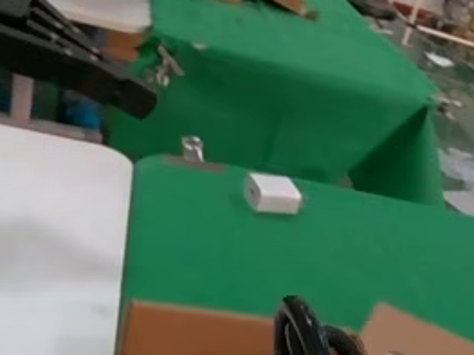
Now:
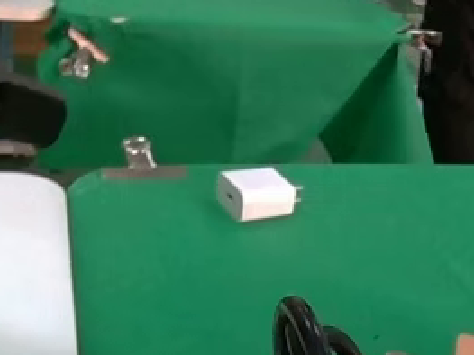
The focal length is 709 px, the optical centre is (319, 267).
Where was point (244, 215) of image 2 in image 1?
[259, 207]
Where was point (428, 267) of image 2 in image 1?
[386, 271]
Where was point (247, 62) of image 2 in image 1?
[297, 98]
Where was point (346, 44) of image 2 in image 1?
[383, 99]
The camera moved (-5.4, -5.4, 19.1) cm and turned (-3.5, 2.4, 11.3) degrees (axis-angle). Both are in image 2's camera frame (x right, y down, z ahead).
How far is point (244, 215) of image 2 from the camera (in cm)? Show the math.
Same point in image 1: (259, 207)
Lens distortion: small
With the camera's turn undone = (259, 207) rotated by (3.5, -2.4, -11.3) degrees = (214, 179)
Shift in y = 179 - 215 = -36 px
Pixels from centre = 179 - 267 = -88 px
Depth = (focal length × move down - pixels from centre × move ahead) / shift = (709 × (-5.4) - (-88) × 19.1) / (-36) = (-3828.6 - (-1680.8)) / (-36) = -2147.8 / (-36) = 59.7 cm
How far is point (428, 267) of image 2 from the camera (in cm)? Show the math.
Same point in image 1: (386, 271)
Lens distortion: small
With the camera's turn undone = (386, 271) rotated by (3.5, -2.4, -11.3) degrees = (352, 218)
Shift in x = 352 - 428 = -76 px
Pixels from centre = 352 - 319 = 33 px
Depth = (focal length × move right - pixels from centre × move ahead) / shift = (709 × (-5.4) - 33 × 19.1) / (-76) = (-3828.6 - 630.3) / (-76) = -4458.9 / (-76) = 58.7 cm
